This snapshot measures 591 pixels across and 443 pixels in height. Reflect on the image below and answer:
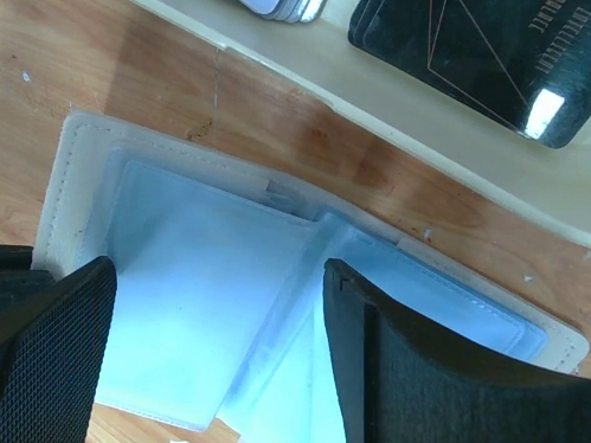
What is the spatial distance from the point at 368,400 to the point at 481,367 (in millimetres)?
32

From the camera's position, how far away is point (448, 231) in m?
0.151

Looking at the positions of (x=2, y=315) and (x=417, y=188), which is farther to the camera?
(x=417, y=188)

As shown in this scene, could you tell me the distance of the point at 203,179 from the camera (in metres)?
0.141

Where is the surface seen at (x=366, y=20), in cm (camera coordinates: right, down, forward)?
(1.7, -5.0, 12.6)

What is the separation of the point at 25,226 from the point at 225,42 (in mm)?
136

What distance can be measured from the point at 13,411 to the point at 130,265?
0.231 feet

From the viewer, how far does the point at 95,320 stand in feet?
0.410

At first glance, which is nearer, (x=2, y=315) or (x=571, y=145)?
(x=2, y=315)

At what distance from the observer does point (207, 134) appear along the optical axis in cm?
15.9

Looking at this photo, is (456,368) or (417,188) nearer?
(456,368)

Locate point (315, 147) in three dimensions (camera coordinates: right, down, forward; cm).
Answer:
(0.6, -2.2, 15.2)

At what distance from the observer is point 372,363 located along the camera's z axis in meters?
0.097

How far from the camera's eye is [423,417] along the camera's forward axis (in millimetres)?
73

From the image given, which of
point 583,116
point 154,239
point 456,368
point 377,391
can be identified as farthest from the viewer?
point 154,239

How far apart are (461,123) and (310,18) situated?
0.046 metres

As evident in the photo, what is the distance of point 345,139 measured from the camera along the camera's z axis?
14.9 centimetres

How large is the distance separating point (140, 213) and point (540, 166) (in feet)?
0.335

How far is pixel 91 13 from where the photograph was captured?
15.4cm

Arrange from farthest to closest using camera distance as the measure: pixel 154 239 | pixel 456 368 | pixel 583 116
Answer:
1. pixel 154 239
2. pixel 583 116
3. pixel 456 368

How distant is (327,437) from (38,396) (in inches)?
4.64

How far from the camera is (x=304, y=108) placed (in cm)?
14.8

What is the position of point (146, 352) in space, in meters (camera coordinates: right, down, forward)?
(-0.049, 0.043, 0.163)
